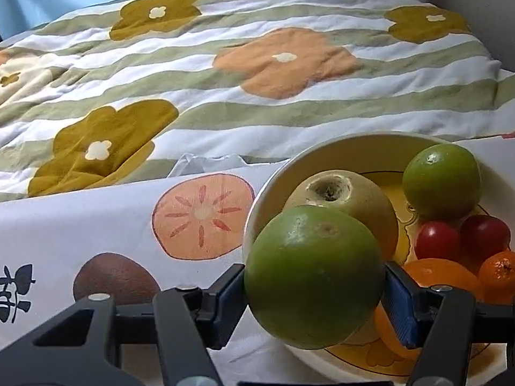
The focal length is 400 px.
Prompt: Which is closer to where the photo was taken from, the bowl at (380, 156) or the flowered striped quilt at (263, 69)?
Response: the bowl

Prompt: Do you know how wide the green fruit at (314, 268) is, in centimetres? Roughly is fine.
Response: 5 cm

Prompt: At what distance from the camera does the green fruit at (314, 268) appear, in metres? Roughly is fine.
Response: 0.12 m

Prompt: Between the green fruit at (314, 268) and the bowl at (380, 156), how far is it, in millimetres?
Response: 198 mm

